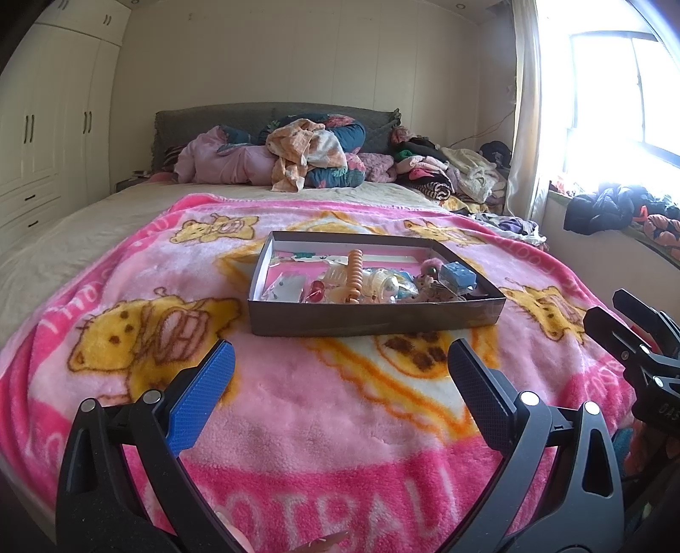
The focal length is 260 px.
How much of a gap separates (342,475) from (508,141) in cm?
243.1

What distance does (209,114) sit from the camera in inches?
67.65

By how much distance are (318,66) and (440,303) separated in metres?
2.460

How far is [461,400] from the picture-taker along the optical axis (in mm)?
195

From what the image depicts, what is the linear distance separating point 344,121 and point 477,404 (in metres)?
1.633

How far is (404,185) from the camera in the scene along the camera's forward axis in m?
1.789

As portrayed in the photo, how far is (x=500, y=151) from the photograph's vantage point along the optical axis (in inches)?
69.94

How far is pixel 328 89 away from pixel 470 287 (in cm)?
233.8

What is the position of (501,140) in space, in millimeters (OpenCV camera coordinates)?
(1428, -1154, 1777)

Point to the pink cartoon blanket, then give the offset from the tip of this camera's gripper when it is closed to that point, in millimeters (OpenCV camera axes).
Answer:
(297, 408), offset (-32, 71, 49)

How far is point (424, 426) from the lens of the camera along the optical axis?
0.559 feet

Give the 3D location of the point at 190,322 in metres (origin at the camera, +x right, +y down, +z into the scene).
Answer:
(-0.152, 0.052, 0.234)

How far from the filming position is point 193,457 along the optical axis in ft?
0.407

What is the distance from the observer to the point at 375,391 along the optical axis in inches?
7.97

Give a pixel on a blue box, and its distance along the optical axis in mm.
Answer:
[458, 275], 297 mm

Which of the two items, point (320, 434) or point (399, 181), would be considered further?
point (399, 181)

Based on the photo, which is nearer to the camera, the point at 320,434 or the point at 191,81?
the point at 320,434

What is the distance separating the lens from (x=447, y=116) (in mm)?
2152

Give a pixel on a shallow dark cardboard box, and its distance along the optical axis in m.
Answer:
[374,320], 0.255 m

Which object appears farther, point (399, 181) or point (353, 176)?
point (399, 181)

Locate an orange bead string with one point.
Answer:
(355, 277)
